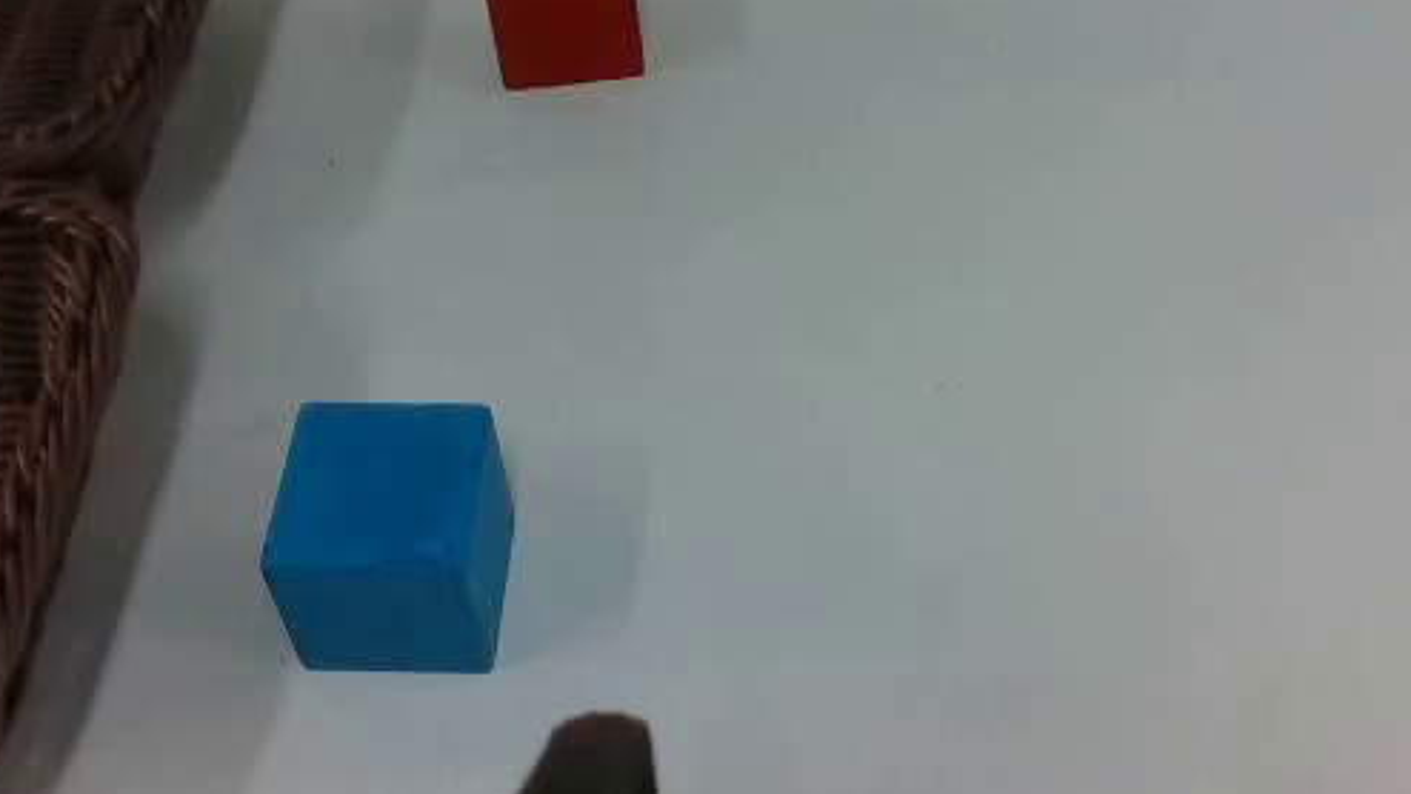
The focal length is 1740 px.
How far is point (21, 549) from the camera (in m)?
0.395
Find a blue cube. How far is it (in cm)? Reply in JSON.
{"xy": [387, 538], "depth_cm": 41.0}
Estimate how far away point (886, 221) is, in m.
0.538
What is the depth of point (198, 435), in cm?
49.5
